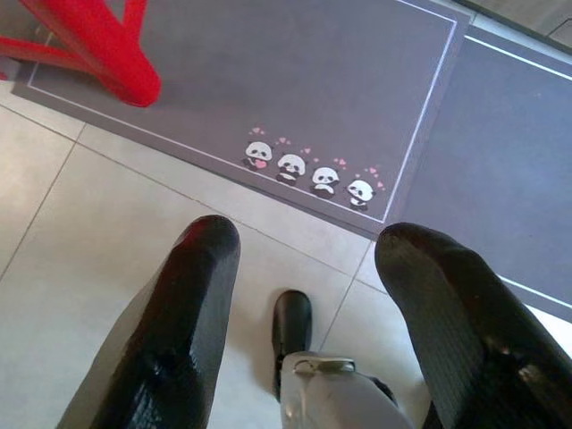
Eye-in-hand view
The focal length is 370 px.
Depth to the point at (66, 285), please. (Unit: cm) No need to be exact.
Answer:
67 cm
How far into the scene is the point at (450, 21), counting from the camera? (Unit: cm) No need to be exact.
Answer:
70 cm
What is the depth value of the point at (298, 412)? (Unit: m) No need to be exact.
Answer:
0.33 m
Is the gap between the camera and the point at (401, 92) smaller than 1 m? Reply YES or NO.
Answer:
YES
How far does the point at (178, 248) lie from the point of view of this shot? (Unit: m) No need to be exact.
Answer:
0.08 m
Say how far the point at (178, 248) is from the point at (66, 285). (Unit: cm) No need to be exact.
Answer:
71 cm
